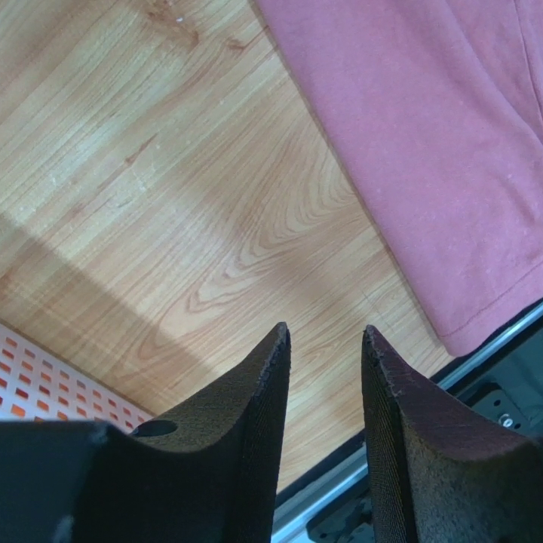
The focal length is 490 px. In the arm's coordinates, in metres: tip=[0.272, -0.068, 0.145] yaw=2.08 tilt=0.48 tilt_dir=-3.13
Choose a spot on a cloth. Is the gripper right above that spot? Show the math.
Cloth: pixel (496, 102)
Going straight down, the gripper lands at: (265, 202)
Offset right in the image ≈ 0.135 m
Offset up in the image ≈ 0.051 m
Image right, in the arm's axes = (cos(yaw), sin(yaw)) = (cos(2.08), sin(2.08)) = (-0.487, 0.873)
Image up, in the arm's axes = (-sin(yaw), cos(yaw)) = (-0.873, -0.487)
Move = offset right * image right + offset up * image up = 0.135 * (-0.487, 0.873) + 0.051 * (-0.873, -0.487) = (-0.110, 0.093) m
Goal = tip + move = (0.272, -0.068) + (-0.110, 0.093) = (0.162, 0.025) m
Length of the move = sqrt((-0.110)^2 + 0.093^2) = 0.144 m
Lined up (within 0.02 m)? 0.144 >= 0.02, so no
